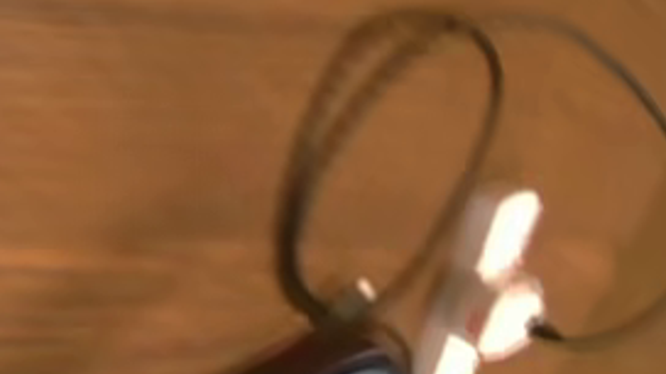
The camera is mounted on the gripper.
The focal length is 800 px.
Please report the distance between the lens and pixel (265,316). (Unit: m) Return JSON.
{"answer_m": 0.428}
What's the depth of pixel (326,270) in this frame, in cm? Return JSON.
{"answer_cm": 45.6}
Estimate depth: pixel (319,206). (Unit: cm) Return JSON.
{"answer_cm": 42.1}
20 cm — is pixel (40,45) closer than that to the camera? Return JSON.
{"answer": false}
